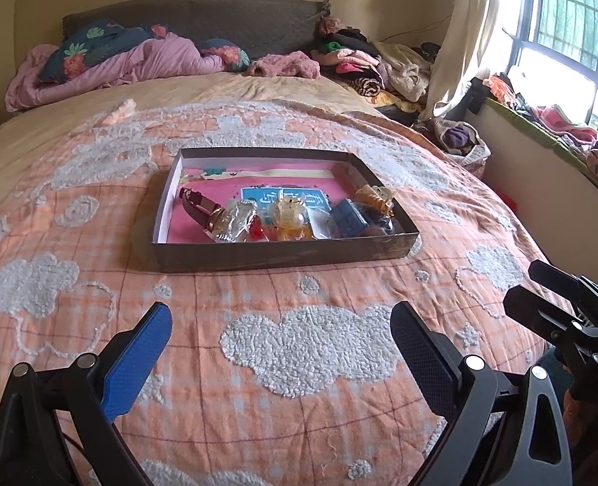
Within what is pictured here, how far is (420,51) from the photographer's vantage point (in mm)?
1603

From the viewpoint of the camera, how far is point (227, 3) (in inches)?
52.34

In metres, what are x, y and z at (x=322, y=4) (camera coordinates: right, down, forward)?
(0.231, -1.856, 1.492)

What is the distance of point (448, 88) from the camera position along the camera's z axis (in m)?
1.36

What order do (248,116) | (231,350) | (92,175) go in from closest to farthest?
(231,350) → (92,175) → (248,116)

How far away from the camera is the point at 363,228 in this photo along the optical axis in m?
0.31

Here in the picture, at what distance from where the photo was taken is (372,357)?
0.23 meters

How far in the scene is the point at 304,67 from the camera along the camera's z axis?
130.5 cm

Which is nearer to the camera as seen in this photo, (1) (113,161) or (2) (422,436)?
(2) (422,436)

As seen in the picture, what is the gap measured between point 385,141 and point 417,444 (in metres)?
0.69

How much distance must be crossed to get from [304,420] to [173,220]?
0.27 meters

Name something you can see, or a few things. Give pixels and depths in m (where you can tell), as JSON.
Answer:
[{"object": "dark red watch", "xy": [199, 207]}, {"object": "amber hair clip", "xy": [376, 200], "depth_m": 0.342}, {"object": "small blue box", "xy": [349, 216], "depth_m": 0.316}, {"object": "shallow dark box", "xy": [280, 256], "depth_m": 0.273}]

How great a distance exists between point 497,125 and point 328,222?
1862 millimetres

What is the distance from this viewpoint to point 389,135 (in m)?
0.70

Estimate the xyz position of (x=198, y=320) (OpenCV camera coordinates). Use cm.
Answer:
(-8.8, 7.0, 22.1)

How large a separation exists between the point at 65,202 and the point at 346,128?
68.9cm

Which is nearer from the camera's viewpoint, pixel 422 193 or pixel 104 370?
pixel 104 370

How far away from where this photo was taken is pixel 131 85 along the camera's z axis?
38.78 inches
